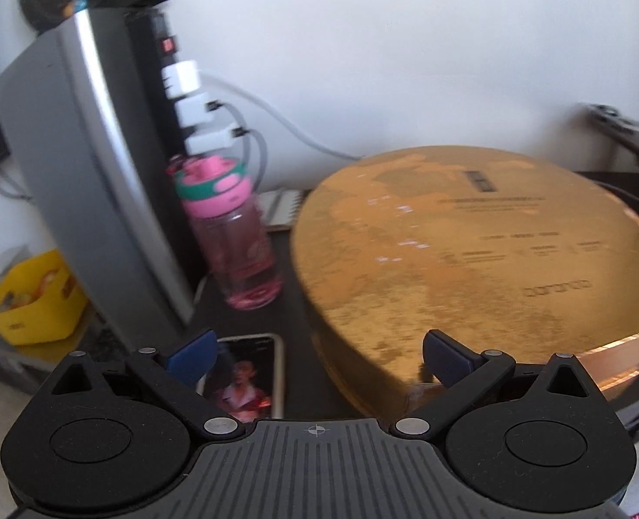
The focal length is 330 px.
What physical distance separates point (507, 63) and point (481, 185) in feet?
1.02

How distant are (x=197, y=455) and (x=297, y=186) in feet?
1.78

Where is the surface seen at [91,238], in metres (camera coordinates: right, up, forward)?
(-0.327, 0.030, 0.383)

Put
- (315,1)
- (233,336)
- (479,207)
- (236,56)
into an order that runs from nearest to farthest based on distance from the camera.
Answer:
1. (479,207)
2. (233,336)
3. (315,1)
4. (236,56)

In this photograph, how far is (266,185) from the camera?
0.57m

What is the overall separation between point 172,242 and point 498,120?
561 mm

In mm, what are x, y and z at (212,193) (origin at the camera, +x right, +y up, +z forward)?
(-93, 58, 268)

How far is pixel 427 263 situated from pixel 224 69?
43.7cm

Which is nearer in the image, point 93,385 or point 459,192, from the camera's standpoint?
point 93,385

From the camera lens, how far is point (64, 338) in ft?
1.59

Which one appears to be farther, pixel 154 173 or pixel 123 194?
pixel 154 173

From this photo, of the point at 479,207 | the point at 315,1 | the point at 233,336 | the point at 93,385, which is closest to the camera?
the point at 93,385

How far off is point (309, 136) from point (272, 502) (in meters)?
0.53

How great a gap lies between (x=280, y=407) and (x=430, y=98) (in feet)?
1.57

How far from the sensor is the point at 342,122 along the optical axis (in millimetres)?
492

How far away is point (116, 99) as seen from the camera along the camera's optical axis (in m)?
0.31

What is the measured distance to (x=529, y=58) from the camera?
0.38m

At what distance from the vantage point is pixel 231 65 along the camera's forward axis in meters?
0.43

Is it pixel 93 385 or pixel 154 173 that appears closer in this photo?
pixel 93 385

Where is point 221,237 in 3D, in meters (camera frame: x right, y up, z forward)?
(-0.094, 0.021, 0.301)

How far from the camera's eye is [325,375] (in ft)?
0.91

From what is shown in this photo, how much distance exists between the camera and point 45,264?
54.1 cm

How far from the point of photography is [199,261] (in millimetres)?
489
